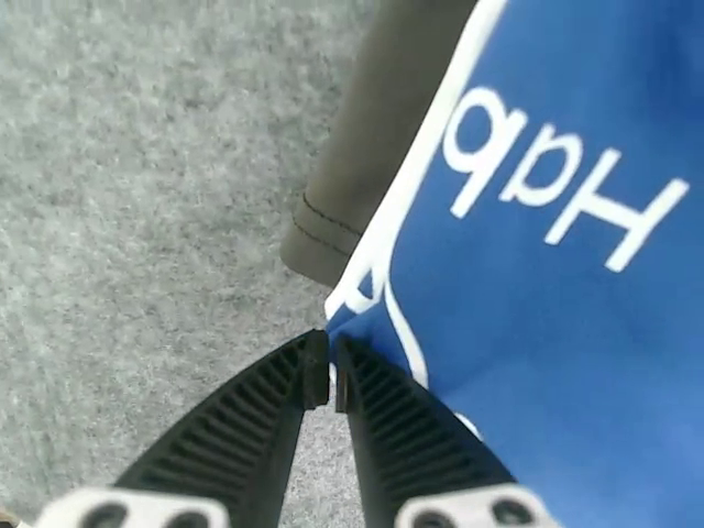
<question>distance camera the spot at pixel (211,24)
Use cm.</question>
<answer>12.7 centimeters</answer>
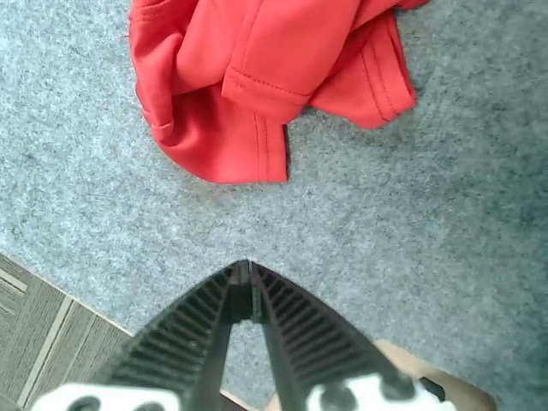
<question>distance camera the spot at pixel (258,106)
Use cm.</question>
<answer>20.5 centimeters</answer>
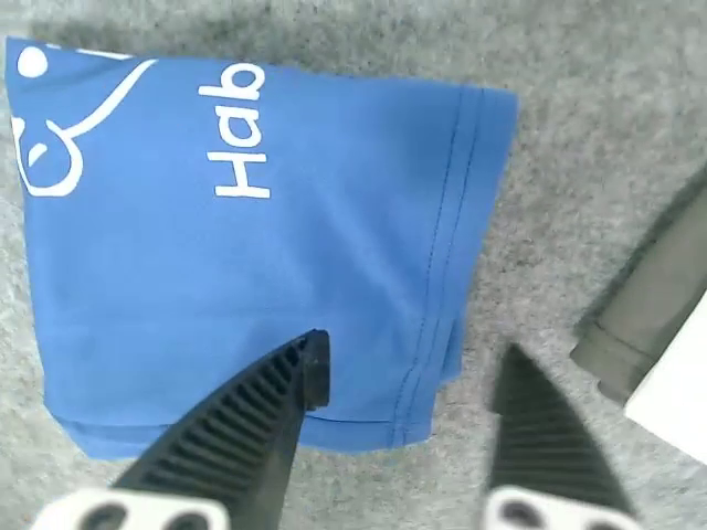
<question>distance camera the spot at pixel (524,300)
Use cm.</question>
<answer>22.3 centimeters</answer>
